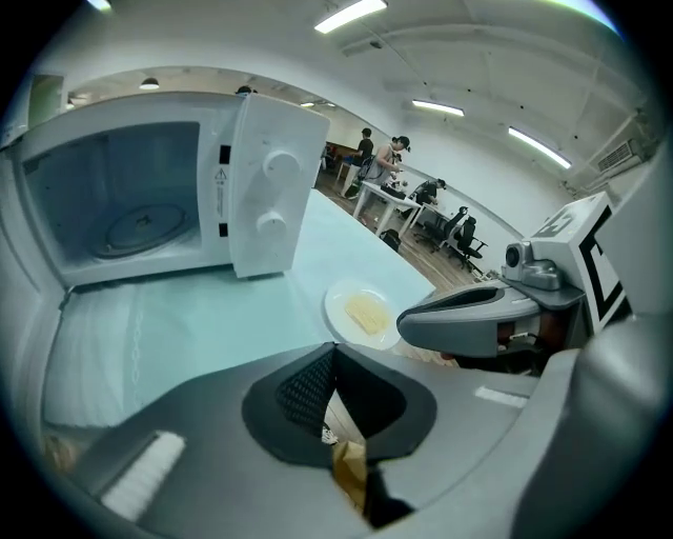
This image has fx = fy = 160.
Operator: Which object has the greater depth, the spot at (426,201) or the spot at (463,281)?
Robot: The spot at (426,201), I'd say.
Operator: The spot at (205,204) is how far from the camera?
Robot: It's 0.16 metres away.
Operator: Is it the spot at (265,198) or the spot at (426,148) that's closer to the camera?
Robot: the spot at (265,198)
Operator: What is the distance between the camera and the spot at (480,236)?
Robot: Maybe 3.33 metres.
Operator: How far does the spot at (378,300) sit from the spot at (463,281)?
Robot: That's roughly 3.27 metres.
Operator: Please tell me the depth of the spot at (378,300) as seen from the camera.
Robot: 0.31 metres or so.
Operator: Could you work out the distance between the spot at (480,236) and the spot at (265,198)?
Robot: 5.10 metres
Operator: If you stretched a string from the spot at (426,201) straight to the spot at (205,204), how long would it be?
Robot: That's roughly 4.41 metres.
